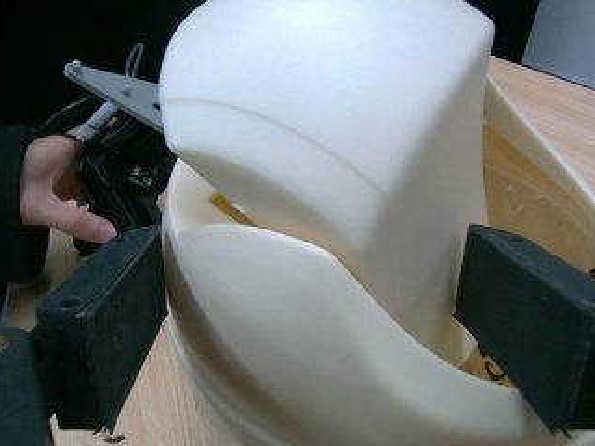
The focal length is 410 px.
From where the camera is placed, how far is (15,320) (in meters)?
0.297

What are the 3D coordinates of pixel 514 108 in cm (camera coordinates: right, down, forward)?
(6.8, -3.6, 13.0)

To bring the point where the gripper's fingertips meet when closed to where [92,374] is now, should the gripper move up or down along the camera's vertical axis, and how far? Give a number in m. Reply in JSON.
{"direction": "down", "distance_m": 0.017}

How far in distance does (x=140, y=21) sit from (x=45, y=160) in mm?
766

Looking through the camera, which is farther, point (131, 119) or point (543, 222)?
point (131, 119)

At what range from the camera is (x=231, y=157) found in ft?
0.230

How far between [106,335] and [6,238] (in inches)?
9.57

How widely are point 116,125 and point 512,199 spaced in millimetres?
225

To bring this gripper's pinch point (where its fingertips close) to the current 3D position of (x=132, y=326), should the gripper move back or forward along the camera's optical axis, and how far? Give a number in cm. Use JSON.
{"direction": "back", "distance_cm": 3.8}

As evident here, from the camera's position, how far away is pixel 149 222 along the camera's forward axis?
27.5cm

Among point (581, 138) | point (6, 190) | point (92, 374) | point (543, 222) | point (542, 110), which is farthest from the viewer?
point (542, 110)

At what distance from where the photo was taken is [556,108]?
0.421 metres

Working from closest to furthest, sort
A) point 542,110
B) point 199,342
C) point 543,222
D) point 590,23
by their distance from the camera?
point 199,342
point 543,222
point 542,110
point 590,23

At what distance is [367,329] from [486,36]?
0.065 meters

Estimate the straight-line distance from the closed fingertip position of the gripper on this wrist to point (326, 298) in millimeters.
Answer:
50

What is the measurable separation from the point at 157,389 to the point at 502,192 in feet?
0.716

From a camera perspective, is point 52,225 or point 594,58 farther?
point 594,58

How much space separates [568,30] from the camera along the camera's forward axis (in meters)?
1.402

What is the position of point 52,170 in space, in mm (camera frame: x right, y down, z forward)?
(-160, -35, 256)

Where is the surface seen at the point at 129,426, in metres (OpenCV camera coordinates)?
(-0.098, 0.119, 0.229)

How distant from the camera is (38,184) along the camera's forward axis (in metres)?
0.253

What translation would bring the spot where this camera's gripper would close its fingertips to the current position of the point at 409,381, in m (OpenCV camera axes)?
(0.015, 0.020, -0.045)

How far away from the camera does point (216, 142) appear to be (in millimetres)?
70

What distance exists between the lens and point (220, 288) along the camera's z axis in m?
0.072

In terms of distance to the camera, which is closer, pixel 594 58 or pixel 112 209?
pixel 112 209

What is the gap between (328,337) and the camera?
72mm

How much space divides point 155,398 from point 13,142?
18.5 cm
